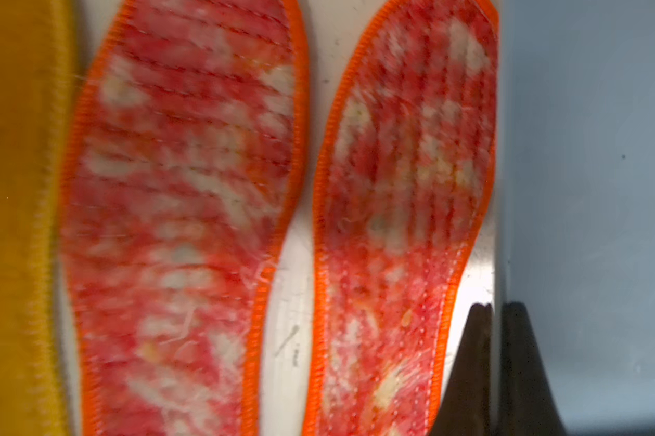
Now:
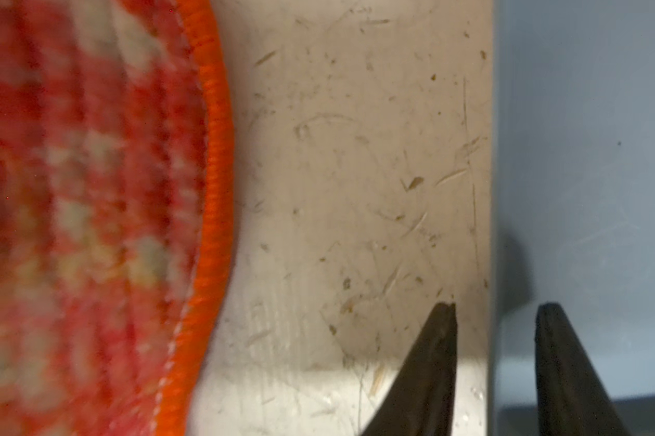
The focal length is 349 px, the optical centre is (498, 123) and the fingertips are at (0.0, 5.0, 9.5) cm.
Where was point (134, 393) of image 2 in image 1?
[445, 249]
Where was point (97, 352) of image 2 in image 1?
[430, 223]
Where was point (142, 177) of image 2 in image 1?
[469, 128]
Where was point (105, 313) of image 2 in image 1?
[440, 200]
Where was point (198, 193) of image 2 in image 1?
[490, 139]
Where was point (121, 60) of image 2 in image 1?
[465, 65]
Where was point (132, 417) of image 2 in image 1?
[441, 264]
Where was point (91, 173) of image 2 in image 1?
[444, 123]
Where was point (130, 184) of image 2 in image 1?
[463, 130]
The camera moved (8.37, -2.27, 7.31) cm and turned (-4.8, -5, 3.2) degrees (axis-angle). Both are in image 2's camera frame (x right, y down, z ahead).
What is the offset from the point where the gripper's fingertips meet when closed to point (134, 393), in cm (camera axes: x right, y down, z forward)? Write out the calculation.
Same point in image 1: (445, 249)
Lens distortion: small
Corrected for the turn = (445, 249) rotated by (4.8, 5, -3.2) degrees = (483, 218)
Shift in x = 483 - 134 = 349 px
Pixels from centre = 483 - 498 = -15 px
Depth = (focal length * move right - pixels from centre * move ahead) / shift = (349 * 8.37 - (-15) * 7.31) / 349 = (2921.13 - (-109.65)) / 349 = 3030.78 / 349 = 8.7 cm
Right of the camera ≈ -9.1 cm
Down from the camera ≈ 6.3 cm
Offset = (right, down, depth) - fingertips = (-9.1, 6.3, 8.7) - (0.0, 5.0, 9.5) = (-9.1, 1.3, -0.8) cm
Between the fingers? no
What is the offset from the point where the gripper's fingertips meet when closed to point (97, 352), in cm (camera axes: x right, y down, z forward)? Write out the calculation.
Same point in image 1: (430, 223)
Lens distortion: small
Corrected for the turn = (430, 223) rotated by (4.8, 5, -3.2) degrees = (467, 194)
Shift in x = 467 - 97 = 370 px
Pixels from centre = 467 - 498 = -31 px
Depth = (focal length * move right - pixels from centre * move ahead) / shift = (349 * 8.37 - (-31) * 7.31) / 370 = (2921.13 - (-226.61)) / 370 = 3147.74 / 370 = 8.5 cm
Right of the camera ≈ -9.9 cm
Down from the camera ≈ 5.3 cm
Offset = (right, down, depth) - fingertips = (-9.9, 5.3, 8.5) - (0.0, 5.0, 9.5) = (-9.9, 0.3, -1.0) cm
Between the fingers? no
